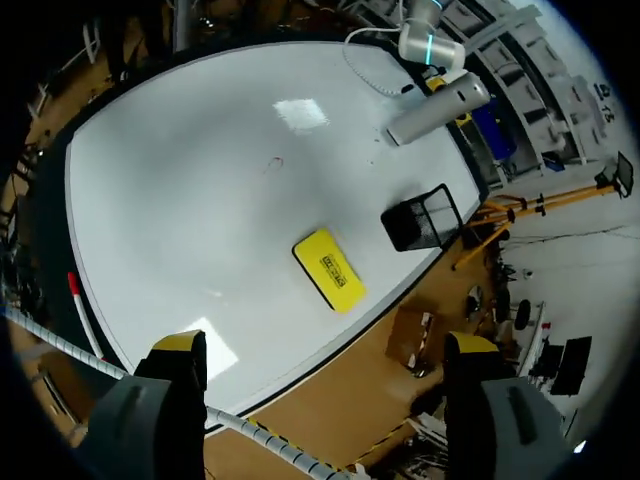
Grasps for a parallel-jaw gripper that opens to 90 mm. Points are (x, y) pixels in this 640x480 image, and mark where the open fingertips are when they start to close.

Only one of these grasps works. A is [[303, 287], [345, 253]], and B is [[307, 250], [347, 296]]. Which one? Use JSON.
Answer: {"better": "A", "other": "too_narrow"}

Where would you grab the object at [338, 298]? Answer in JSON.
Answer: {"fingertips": [[301, 291], [351, 258]]}

